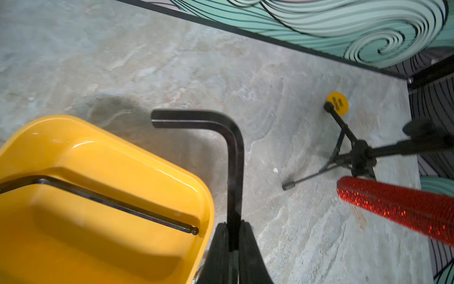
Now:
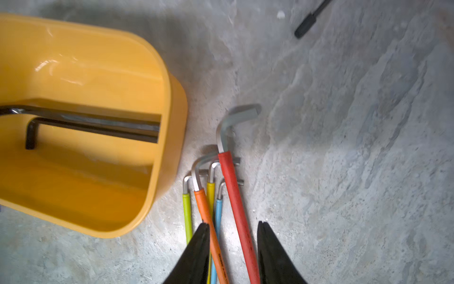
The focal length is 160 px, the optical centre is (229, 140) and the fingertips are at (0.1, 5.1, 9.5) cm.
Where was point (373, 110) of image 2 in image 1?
[318, 248]
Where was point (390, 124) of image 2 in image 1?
[326, 259]
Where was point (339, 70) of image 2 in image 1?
[303, 216]
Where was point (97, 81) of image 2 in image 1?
[130, 169]
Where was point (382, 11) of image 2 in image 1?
[327, 187]
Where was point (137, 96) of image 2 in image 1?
[164, 193]
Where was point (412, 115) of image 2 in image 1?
[338, 256]
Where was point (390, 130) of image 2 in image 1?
[327, 264]
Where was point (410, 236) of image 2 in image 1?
out of view
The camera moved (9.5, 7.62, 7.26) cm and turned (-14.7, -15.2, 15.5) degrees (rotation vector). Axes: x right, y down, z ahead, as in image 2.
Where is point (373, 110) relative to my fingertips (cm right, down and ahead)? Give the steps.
Match in image 1: (318, 248)
Lens distortion: small, but non-square pixels can throw off triangulation
Estimated depth ≈ 16.7 cm
Right of the camera ≈ 15.1 cm
Down from the camera ≈ -2.9 cm
From the fingertips = (right, down, depth) - fingertips = (15.1, -2.9, 16.7) - (0.1, 5.1, 9.5) = (15.0, -8.0, 7.2) cm
Would closing now pinch that exact spot? no
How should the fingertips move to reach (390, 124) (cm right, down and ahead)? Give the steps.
Match in image 1: (326, 259)
Lens distortion: small, but non-square pixels can throw off triangulation
Estimated depth ≈ 16.6 cm
Right of the camera = (x - centre x) · depth / focal length = (390 - 229) · 16.6 / 160 = 16.7 cm
Down from the camera = (y - centre y) · depth / focal length = (124 - 140) · 16.6 / 160 = -1.7 cm
From the fingertips = (right, down, depth) - fingertips = (16.7, -1.7, 16.6) - (0.1, 5.1, 9.5) = (16.6, -6.8, 7.1) cm
Would closing now pinch that exact spot? no
